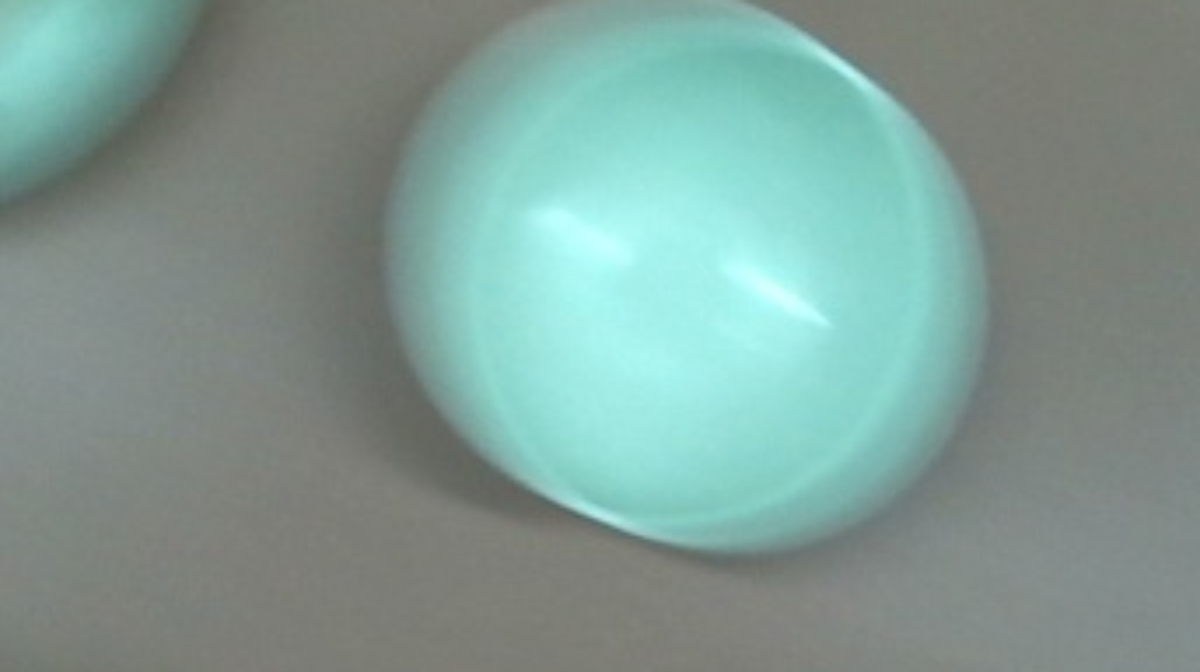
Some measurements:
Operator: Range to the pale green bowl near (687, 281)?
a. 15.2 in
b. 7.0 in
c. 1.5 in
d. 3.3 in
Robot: a
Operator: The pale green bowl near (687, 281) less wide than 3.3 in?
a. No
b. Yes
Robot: a
